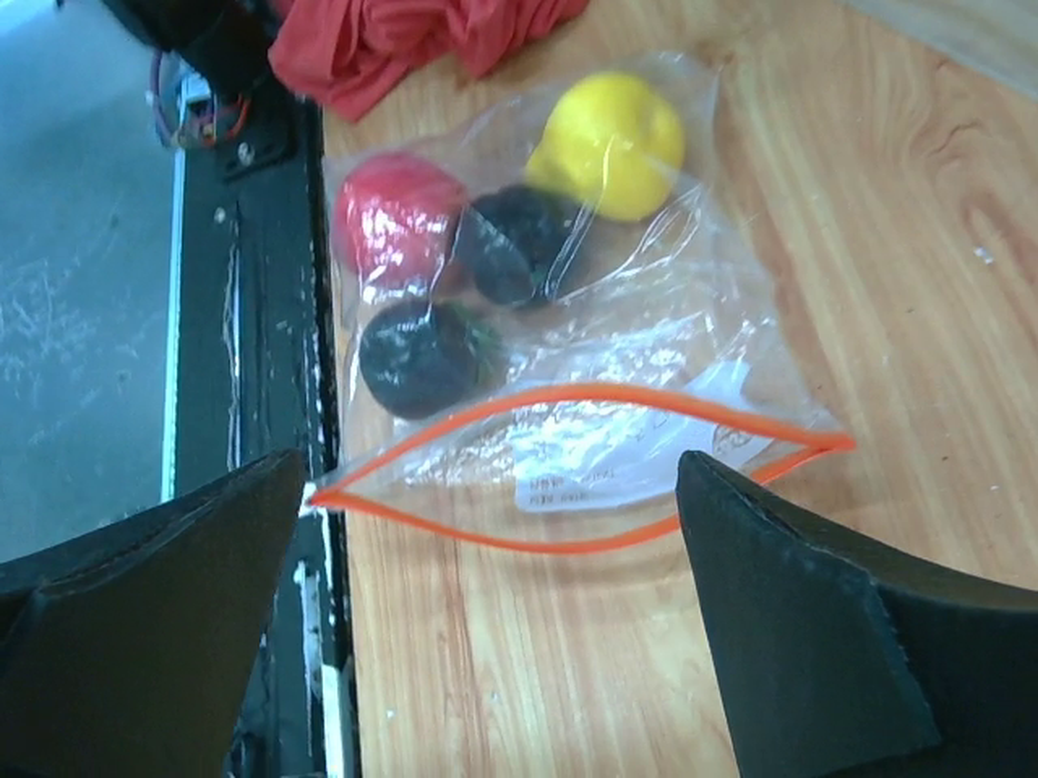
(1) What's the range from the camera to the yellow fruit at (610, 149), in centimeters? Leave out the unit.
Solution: 30.7
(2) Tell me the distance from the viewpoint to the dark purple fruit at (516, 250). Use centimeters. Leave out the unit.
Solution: 32.6
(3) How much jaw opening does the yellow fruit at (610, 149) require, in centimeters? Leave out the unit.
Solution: 7.0
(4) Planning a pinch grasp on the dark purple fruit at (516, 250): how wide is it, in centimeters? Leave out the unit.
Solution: 6.3
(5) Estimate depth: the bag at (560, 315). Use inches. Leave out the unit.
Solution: 14.2
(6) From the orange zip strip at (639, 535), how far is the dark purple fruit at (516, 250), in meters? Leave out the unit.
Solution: 0.156
